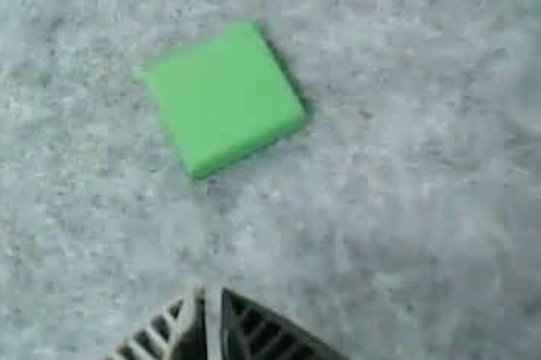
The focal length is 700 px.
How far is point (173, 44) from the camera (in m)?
0.209
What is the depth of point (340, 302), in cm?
18.1
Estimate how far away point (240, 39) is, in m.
0.195
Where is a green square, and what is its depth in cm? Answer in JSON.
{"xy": [223, 98], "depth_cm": 19.1}
